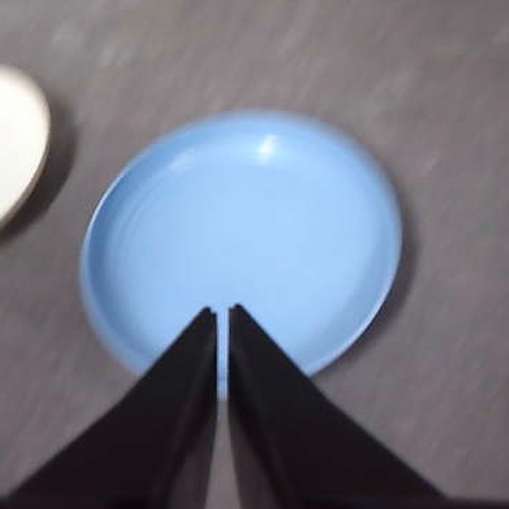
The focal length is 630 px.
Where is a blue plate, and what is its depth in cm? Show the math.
Location: (259, 211)
Opposite edges: (81, 280), (399, 218)
Apparent size = √((399 − 81)² + (280 − 218)²) = 324 px
Real size ≈ 20.1 cm
Distance from the camera = focal length × real size / apparent size = 630 × 20.1 / 324 = 39.1 cm
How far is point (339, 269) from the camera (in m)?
0.389
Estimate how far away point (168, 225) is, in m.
0.432
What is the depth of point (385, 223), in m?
0.386
